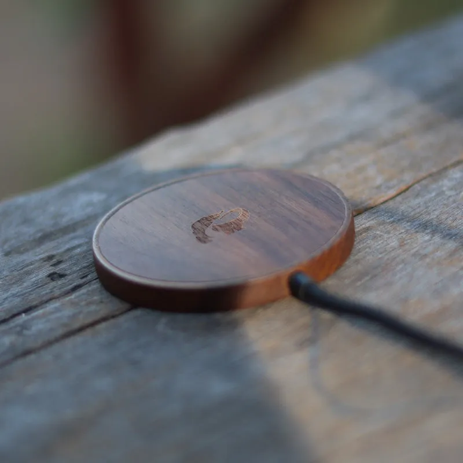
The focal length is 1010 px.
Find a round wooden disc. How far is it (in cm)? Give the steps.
Pixel: (223, 241)
Opposite edges: (95, 259), (352, 217)
Apparent size = sqrt((352 - 95)**2 + (259 - 217)**2) = 260 px
True size ~ 8.9 cm
Depth = focal length * true size / apparent size = 1010 * 8.9 / 260 = 34.6 cm
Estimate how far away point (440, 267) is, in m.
0.34
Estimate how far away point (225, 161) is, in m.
0.46
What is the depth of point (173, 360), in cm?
30.8
